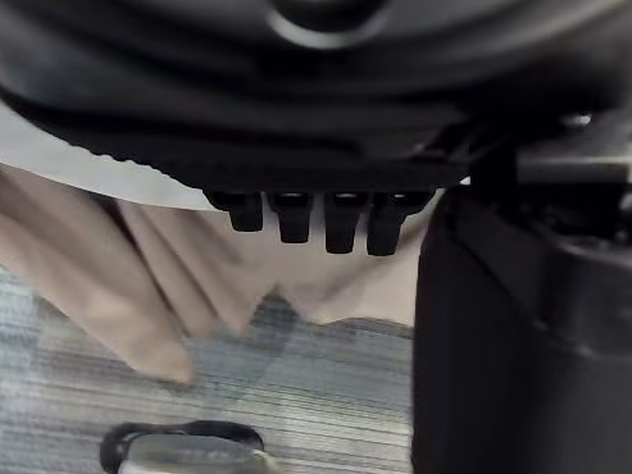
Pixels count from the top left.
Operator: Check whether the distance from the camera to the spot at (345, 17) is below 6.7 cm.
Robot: yes
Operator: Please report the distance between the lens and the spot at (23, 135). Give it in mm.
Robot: roughly 99 mm
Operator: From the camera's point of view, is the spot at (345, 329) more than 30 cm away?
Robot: yes
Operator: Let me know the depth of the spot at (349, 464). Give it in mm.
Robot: roughly 613 mm
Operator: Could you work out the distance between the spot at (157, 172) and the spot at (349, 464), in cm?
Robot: roughly 64.6 cm
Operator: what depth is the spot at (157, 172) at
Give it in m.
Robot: roughly 0.111 m
